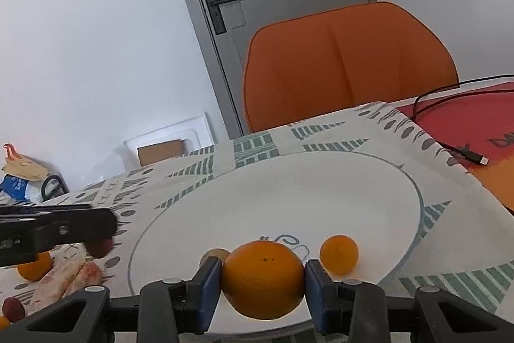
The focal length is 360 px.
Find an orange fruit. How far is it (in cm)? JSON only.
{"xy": [261, 282], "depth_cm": 12.2}
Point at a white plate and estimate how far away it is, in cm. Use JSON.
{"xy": [296, 199], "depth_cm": 30.3}
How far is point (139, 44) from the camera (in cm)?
156.5
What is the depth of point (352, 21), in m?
0.746
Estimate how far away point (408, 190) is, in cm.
22.6
